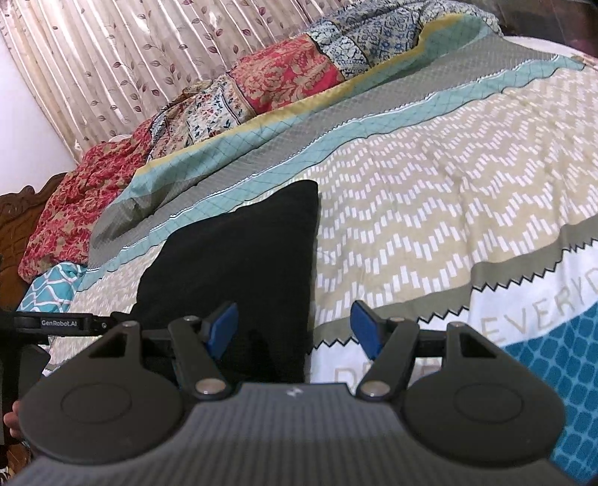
> The bedspread near [429, 194] — depth?
[1] 22 cm
[2] 14 cm
[3] 56 cm
[4] 35 cm
1
> I'd like the distance from the camera to the pleated floral curtain near [111, 56].
[1] 95 cm
[2] 68 cm
1
> I want to know how far the pants near [232, 254] is from the camera.
[1] 23 cm
[2] 11 cm
[3] 104 cm
[4] 49 cm
1
> How much further from the camera does the point at [107, 90] appear to be than the point at [290, 85]?
[1] 87 cm
[2] 48 cm
[3] 155 cm
[4] 27 cm
2
> Estimate the distance between the camera and the point at [421, 229].
[1] 41 cm
[2] 10 cm
[3] 84 cm
[4] 20 cm
4
> Find the distance between the point at [230, 239] and the camera.
[1] 17 cm
[2] 25 cm
[3] 12 cm
2
> Say how far the pants near [232, 254] is from the pleated floral curtain near [111, 56].
[1] 301 cm
[2] 146 cm
[3] 433 cm
[4] 210 cm
2
> What distance separates the point at [449, 353] from the camera?
[1] 4 cm
[2] 7 cm
[3] 19 cm
[4] 11 cm
2
